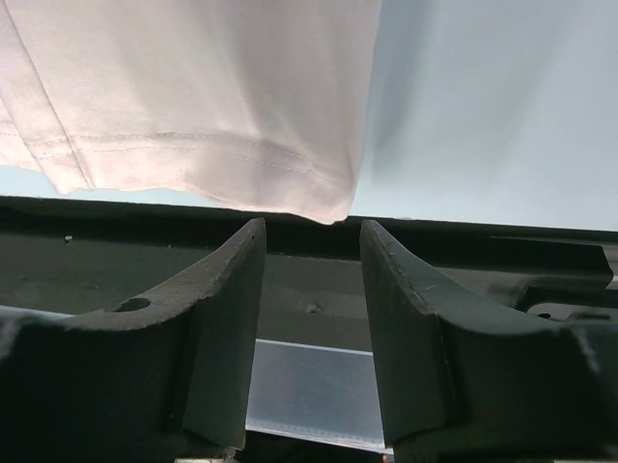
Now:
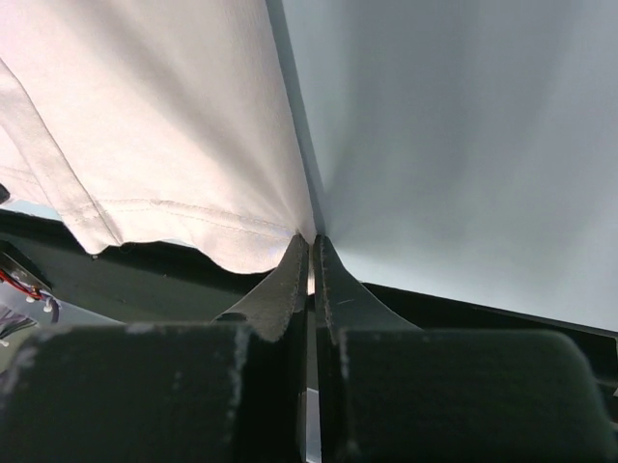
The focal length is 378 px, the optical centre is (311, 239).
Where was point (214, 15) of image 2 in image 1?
out of view
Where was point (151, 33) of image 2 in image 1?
out of view
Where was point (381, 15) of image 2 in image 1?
out of view
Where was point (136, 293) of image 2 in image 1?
[124, 279]
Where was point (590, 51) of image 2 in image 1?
out of view
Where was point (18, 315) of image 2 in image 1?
out of view
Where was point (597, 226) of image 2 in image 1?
out of view
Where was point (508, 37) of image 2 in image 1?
out of view
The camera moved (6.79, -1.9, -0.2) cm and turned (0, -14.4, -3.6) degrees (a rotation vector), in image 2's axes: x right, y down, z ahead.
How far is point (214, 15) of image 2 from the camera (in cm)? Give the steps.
In image 1: out of view, so can't triangulate
Estimated depth ≈ 11.8 cm
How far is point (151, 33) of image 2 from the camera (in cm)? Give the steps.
In image 1: out of view, so can't triangulate
Estimated depth ≈ 13.8 cm
